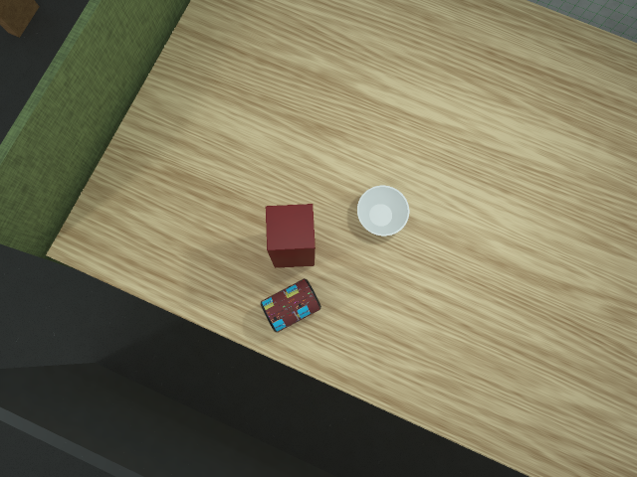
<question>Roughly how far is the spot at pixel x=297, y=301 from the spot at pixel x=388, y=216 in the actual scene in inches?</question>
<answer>Approx. 11.4in.</answer>
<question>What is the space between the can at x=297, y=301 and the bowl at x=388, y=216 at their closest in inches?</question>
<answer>Approx. 6.5in.</answer>
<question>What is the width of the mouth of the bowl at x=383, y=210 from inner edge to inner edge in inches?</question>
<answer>Approx. 4.2in.</answer>
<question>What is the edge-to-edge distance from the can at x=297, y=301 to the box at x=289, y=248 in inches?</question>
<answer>Approx. 1.2in.</answer>
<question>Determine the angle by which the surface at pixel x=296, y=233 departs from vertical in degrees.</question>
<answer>Approx. 90°.</answer>
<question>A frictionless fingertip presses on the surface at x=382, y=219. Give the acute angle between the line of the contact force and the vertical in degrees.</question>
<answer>Approx. 1°.</answer>
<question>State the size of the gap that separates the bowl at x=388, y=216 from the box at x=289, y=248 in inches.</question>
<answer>Approx. 3.9in.</answer>
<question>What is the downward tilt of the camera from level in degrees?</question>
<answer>Approx. 78°.</answer>
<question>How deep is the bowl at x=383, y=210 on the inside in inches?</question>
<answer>Approx. 1.6in.</answer>
